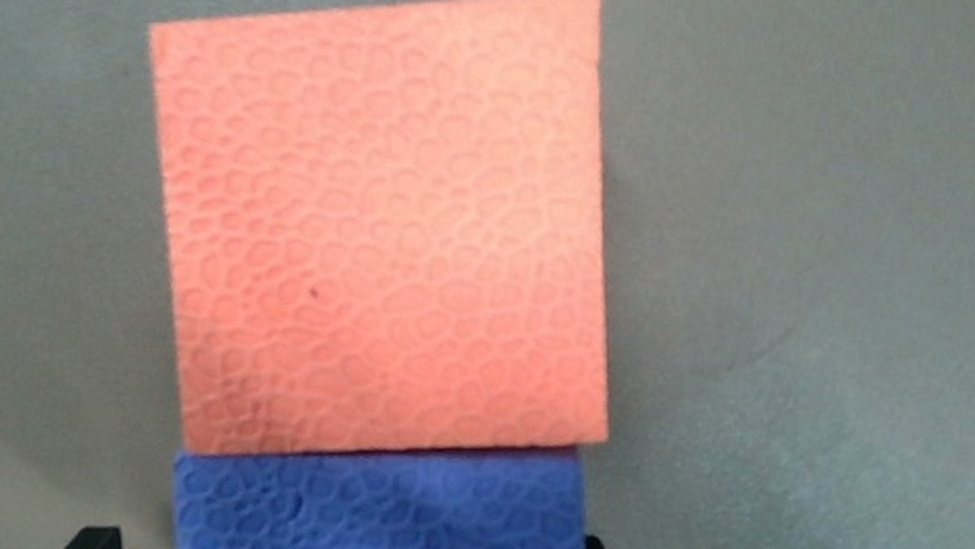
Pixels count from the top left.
**what is distance of the pink block to the camera
Tell me briefly.**
In this image, the depth of the pink block is roughly 4.2in.

**The pink block width? Tell me briefly.**
The width of the pink block is 2.3in.

